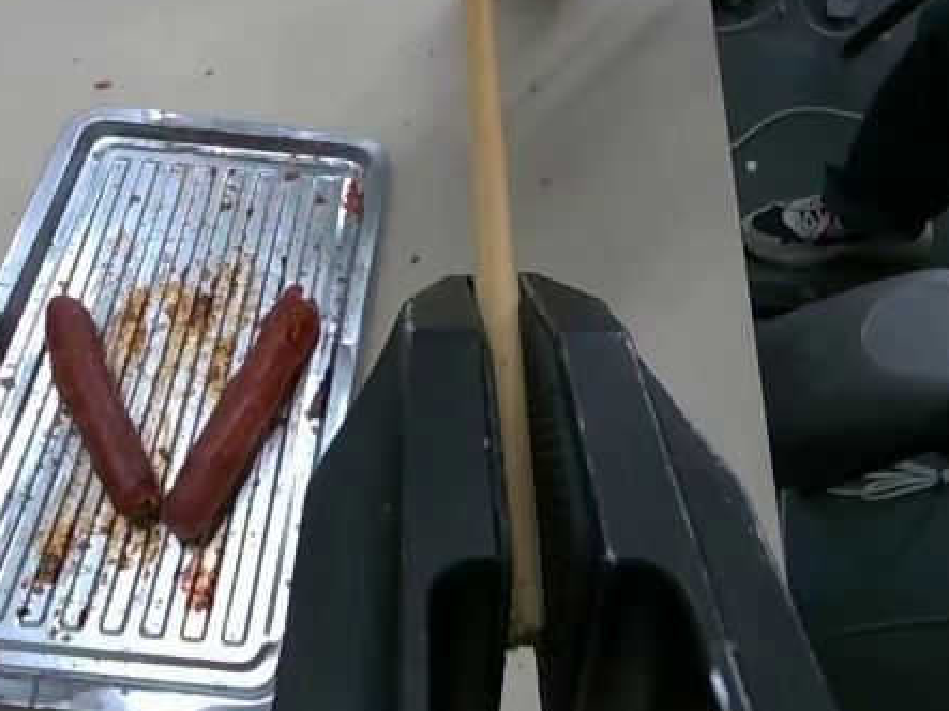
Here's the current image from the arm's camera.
- what length is the sausage at (221, 459)
a. 16.9 cm
b. 32.6 cm
c. 8.7 cm
- c. 8.7 cm
- What's the range from the camera to the sausage at (221, 459)?
a. 13.9 cm
b. 26.2 cm
c. 49.5 cm
- b. 26.2 cm
- Quick check: how far is the sausage at (221, 459) from the wooden skewer at (498, 277)?
a. 39.9 cm
b. 19.3 cm
c. 82.3 cm
- b. 19.3 cm
- 3 cm wide hole, the sausage at (221, 459) pass or not
a. No
b. Yes
- b. Yes
